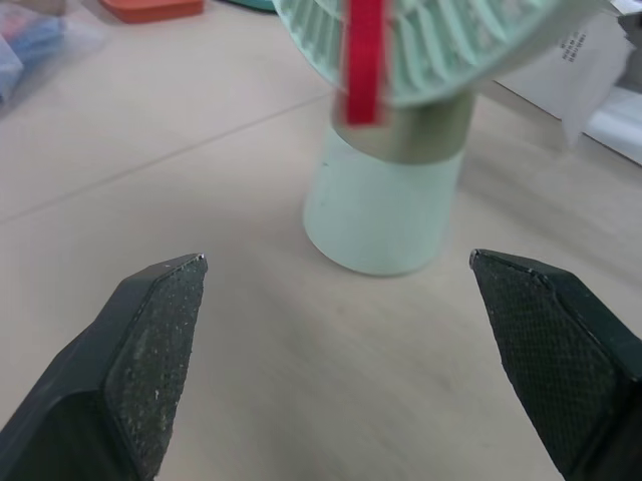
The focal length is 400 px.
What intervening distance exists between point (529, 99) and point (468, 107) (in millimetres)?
272

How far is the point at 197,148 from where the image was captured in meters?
0.275

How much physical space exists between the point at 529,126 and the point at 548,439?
35.5 centimetres

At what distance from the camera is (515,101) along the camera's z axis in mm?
392

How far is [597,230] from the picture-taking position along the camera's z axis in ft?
0.864

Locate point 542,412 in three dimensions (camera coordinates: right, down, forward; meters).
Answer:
(0.041, 0.032, 0.072)

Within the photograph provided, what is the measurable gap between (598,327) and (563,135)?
356 millimetres

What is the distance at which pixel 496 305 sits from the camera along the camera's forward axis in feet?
0.293

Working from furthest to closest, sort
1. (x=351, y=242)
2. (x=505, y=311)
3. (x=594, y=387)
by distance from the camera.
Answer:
(x=351, y=242), (x=505, y=311), (x=594, y=387)

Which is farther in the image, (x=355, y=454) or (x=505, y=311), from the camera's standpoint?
(x=355, y=454)

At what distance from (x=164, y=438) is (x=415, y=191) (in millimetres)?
145

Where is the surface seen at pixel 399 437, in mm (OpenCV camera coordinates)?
(30, 76, 151)

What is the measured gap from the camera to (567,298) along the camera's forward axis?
0.226 ft

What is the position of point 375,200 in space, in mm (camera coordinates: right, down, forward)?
(26, -19, 186)

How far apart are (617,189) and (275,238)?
0.273 metres

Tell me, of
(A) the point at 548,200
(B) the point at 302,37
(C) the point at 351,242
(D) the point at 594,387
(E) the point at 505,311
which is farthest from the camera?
(A) the point at 548,200

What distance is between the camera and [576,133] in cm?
33.3

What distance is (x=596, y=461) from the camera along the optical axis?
61mm

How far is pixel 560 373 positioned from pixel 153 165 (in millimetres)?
254

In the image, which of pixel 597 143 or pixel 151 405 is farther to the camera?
pixel 597 143

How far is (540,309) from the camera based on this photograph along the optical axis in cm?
7.3

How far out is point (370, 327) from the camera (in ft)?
0.625

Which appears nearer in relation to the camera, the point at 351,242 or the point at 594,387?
the point at 594,387
